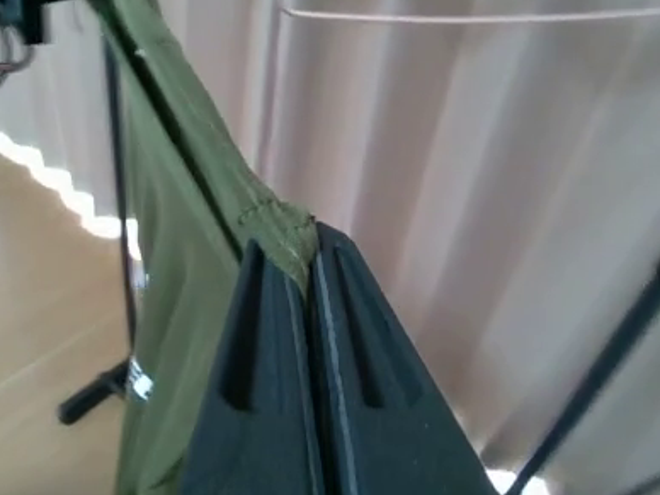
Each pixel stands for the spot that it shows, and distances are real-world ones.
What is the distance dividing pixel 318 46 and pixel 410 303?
473 mm

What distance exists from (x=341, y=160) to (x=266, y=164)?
6.19 inches

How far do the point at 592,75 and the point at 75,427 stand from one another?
1013mm

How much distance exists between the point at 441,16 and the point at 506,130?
0.572ft

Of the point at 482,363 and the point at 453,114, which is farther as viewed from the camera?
the point at 482,363

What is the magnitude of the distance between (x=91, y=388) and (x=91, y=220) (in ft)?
1.79

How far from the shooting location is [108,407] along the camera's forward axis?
40.90 inches

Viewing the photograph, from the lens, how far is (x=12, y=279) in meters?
1.25

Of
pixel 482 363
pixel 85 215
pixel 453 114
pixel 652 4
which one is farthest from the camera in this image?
pixel 85 215

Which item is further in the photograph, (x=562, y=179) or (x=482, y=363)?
(x=482, y=363)

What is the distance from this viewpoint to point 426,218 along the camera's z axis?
92.1 cm

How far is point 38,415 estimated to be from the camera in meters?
1.01

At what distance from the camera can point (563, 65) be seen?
0.71m

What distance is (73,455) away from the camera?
958 mm

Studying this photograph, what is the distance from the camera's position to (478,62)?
2.467 ft

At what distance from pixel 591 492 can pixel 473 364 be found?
0.30 m

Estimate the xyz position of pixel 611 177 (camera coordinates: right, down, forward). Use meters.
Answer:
(0.357, -0.089, 0.756)

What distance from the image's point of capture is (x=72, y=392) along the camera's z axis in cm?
105.5

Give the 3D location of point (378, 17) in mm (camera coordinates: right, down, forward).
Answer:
(62, -303, 749)

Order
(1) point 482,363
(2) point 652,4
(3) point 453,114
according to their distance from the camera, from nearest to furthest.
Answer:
(2) point 652,4 → (3) point 453,114 → (1) point 482,363

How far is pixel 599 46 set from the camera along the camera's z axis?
2.241 feet

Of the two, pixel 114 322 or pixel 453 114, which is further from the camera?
pixel 114 322

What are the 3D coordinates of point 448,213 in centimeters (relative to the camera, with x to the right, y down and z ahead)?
(18.2, -5.2, 89.4)
